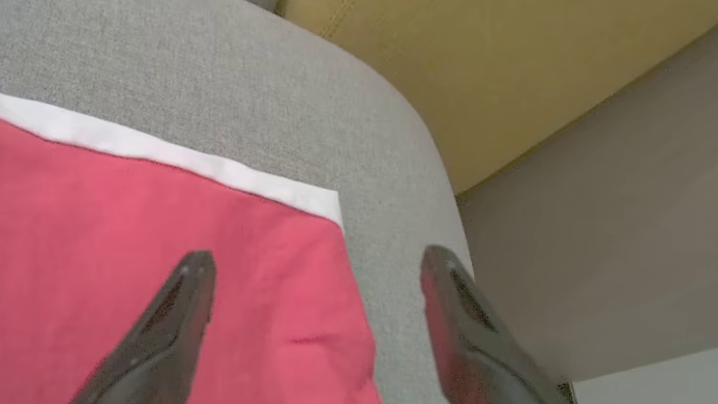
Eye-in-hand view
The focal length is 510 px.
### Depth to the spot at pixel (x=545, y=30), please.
431 millimetres

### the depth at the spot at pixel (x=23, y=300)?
154 millimetres

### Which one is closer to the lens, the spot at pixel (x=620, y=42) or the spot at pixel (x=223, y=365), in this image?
the spot at pixel (x=223, y=365)

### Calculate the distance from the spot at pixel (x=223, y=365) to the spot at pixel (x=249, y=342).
14 millimetres

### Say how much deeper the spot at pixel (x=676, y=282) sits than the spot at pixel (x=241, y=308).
255 millimetres

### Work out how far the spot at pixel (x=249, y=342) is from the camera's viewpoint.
191 millimetres

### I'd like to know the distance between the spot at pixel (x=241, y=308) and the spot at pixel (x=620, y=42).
404 millimetres

